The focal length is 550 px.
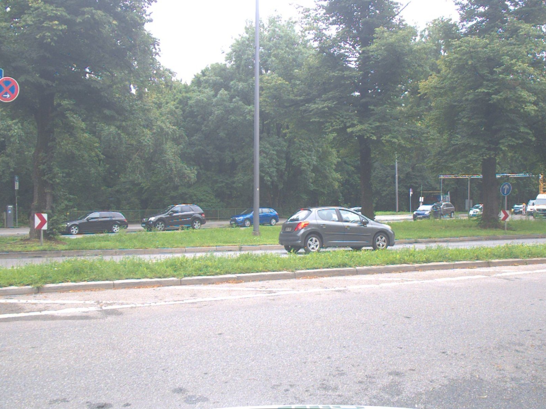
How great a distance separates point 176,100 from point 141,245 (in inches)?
1554

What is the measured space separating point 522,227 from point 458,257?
18256 millimetres

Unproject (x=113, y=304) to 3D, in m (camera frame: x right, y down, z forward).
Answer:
(-2.33, 1.40, 8.18)

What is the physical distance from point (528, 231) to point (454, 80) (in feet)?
25.8

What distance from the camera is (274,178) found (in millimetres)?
50113

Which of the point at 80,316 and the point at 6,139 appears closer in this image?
the point at 80,316

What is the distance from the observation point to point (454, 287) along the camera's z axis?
9888 mm

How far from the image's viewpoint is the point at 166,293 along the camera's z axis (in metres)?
9.15

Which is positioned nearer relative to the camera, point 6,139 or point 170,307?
point 170,307

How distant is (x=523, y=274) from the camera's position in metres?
11.4

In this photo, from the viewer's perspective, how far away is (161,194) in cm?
5751

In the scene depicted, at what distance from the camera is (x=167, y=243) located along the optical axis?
1947 centimetres

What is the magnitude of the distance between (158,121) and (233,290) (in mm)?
42666

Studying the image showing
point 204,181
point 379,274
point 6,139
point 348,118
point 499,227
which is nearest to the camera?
point 379,274

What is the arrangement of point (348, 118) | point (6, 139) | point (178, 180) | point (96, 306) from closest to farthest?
point (96, 306), point (348, 118), point (6, 139), point (178, 180)

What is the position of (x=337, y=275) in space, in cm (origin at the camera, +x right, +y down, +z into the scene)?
(132, 139, 1130)

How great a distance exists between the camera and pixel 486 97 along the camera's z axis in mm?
25224

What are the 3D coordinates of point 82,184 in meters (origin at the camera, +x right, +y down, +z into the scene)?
(-14.61, -1.44, 42.87)

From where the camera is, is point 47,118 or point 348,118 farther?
point 348,118

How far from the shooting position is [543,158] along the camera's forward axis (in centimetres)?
2886

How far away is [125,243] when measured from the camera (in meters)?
19.3

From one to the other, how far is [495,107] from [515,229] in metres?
6.06

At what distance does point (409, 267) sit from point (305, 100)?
59.4 feet
